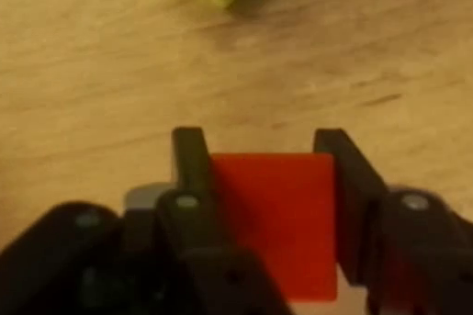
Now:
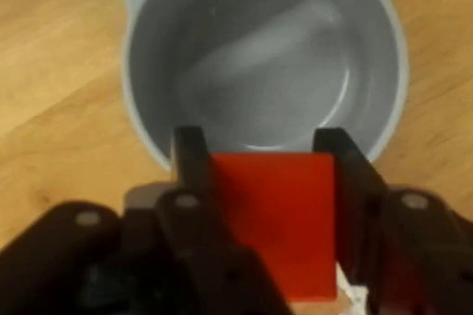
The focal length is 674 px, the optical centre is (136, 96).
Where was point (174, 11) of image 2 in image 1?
out of view
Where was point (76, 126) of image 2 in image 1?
out of view
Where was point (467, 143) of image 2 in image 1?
out of view
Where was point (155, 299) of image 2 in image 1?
on the gripper
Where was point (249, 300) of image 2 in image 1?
on the gripper
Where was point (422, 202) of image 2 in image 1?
on the gripper
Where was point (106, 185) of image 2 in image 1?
out of view
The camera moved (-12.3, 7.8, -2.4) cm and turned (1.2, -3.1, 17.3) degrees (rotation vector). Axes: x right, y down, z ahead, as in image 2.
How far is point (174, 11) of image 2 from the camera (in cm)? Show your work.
Same point in image 1: out of view, so can't triangulate
Depth ≈ 23.6 cm
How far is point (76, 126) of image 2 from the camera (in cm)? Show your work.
Same point in image 1: out of view, so can't triangulate
Depth ≈ 28.0 cm
